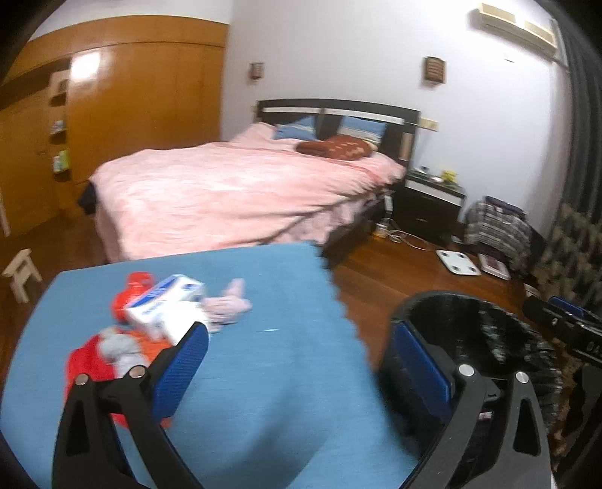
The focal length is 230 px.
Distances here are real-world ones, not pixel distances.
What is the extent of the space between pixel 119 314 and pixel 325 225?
87.6 cm

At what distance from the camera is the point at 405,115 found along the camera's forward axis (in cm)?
161.3

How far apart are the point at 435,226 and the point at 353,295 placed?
101.5 centimetres

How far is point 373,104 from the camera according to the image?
172.6 centimetres

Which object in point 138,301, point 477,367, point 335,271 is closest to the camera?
point 138,301

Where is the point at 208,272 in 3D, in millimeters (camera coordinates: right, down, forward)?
(-157, 28, 371)

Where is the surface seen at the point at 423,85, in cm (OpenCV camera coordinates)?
(107.9, -150.8, 139.4)

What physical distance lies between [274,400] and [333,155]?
1455 millimetres

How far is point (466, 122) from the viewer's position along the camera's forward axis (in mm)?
1331

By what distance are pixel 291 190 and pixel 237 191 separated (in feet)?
0.684

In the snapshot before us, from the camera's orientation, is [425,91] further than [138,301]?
Yes

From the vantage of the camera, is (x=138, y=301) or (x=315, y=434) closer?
(x=315, y=434)

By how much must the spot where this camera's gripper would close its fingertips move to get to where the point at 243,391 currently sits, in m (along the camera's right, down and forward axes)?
(-0.060, 0.108, 0.079)

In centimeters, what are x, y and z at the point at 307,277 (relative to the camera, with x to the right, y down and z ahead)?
(1.1, 3.4, 38.5)

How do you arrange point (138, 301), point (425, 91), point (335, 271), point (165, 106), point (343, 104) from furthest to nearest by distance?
point (165, 106)
point (343, 104)
point (425, 91)
point (335, 271)
point (138, 301)

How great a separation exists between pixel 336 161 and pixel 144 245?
1.202 metres

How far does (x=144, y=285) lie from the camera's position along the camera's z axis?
0.278 meters

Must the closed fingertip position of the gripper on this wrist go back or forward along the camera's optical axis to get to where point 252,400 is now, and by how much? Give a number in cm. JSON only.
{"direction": "forward", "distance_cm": 7.1}

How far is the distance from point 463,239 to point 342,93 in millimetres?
1786

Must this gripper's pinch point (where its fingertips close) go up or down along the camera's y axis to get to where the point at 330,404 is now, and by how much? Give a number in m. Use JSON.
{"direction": "down", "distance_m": 0.120}

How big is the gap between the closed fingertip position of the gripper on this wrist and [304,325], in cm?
17.6

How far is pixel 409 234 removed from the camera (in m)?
1.732

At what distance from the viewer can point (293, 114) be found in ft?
7.245

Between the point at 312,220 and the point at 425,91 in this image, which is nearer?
the point at 312,220

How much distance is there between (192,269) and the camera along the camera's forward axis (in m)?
0.373

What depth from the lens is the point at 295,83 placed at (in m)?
2.089

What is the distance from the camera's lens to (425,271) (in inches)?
51.69
